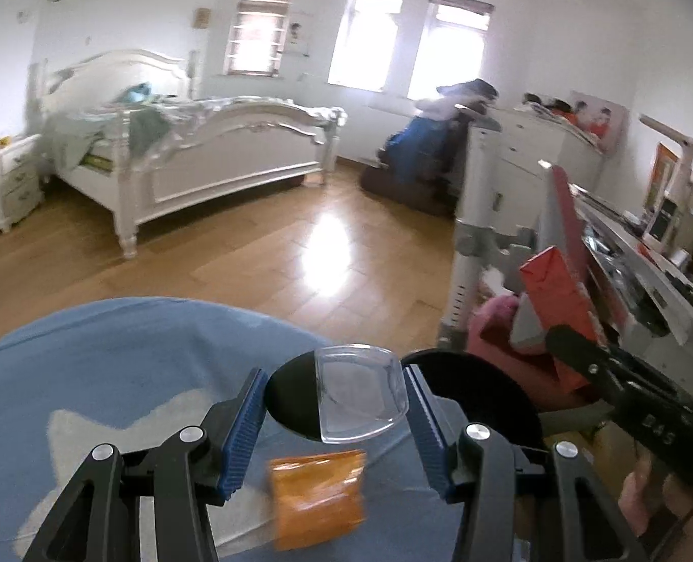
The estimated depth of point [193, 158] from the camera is 138cm.
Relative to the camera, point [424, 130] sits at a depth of 232cm.
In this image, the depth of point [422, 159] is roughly 241cm.
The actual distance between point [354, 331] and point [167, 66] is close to 353cm.
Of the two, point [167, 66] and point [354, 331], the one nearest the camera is point [354, 331].
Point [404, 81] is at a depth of 288cm.
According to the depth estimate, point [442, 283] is 167cm from the camera.
